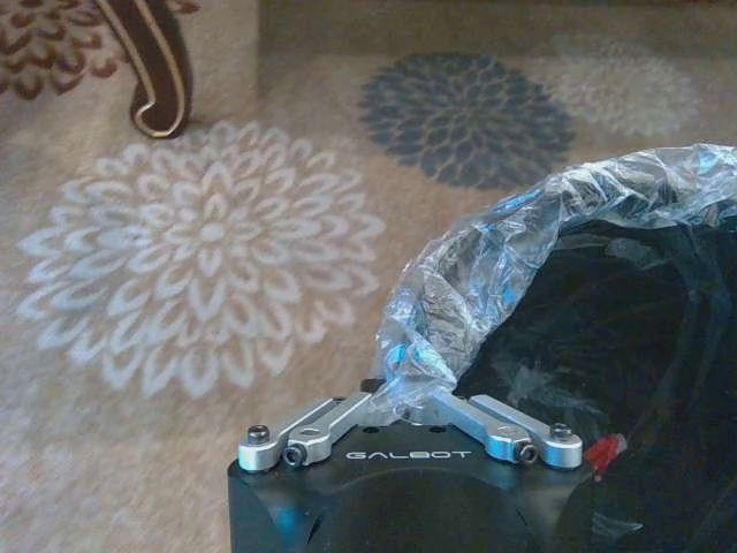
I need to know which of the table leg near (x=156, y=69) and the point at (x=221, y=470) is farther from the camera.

table leg near (x=156, y=69)

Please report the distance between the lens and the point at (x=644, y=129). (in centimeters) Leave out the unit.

80.7

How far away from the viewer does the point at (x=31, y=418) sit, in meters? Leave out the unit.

0.454

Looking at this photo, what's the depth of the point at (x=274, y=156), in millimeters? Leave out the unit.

688

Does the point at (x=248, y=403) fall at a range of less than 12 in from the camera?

no

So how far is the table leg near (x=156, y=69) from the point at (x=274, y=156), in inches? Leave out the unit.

7.5

